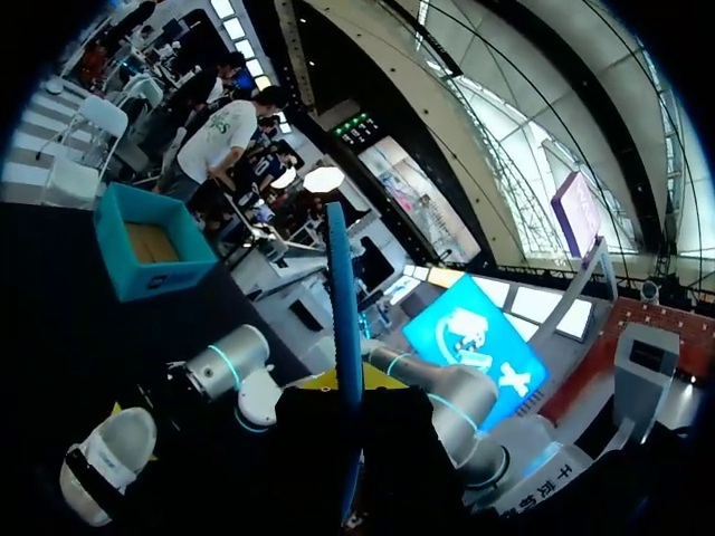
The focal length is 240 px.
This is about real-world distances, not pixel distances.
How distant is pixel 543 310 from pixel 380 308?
423.8 centimetres

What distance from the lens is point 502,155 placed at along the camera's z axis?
4.04 metres

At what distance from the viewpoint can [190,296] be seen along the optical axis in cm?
65.0

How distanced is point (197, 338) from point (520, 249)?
6.64m

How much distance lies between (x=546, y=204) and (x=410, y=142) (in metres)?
3.78

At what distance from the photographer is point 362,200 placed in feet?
20.89

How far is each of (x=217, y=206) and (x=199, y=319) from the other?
2.32 metres

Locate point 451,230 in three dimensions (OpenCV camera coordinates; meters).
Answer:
(2.678, -1.188, 6.137)

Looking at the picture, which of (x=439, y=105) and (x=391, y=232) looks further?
(x=391, y=232)

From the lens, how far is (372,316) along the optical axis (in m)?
6.15

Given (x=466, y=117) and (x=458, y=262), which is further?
(x=458, y=262)

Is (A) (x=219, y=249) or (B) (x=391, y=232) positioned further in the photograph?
(B) (x=391, y=232)

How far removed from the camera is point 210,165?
130.6 cm

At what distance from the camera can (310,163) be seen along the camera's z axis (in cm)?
594.3

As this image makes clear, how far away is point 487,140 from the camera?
410.0cm

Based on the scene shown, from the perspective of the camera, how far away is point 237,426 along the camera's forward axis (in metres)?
0.46

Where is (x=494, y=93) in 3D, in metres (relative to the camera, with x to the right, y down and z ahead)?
(2.794, -3.630, 3.087)

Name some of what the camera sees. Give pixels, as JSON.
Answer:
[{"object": "insole", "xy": [343, 324]}]
